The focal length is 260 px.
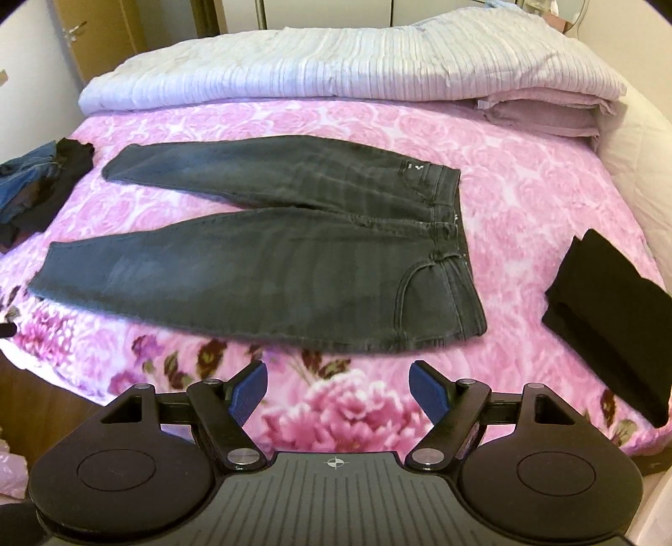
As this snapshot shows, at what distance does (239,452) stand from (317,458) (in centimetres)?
2.0

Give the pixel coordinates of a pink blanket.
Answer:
(532, 182)

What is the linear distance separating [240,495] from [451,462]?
5.1 centimetres

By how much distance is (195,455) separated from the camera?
51mm

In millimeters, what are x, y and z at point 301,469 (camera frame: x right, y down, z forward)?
(-8, 45, 52)

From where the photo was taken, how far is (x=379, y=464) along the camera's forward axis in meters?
0.06

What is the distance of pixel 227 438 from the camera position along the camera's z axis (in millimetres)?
61

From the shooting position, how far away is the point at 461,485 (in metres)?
0.04

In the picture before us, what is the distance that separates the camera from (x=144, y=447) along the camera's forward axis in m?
0.05

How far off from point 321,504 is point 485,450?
1.77 inches

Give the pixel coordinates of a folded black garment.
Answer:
(605, 311)

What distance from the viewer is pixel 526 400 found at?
74mm

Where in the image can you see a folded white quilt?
[336, 63]

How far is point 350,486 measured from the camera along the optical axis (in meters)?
0.05

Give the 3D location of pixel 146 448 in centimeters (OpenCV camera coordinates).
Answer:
(-5.1, 4.5, 4.8)

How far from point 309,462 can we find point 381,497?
0.067ft

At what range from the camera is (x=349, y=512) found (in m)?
0.04
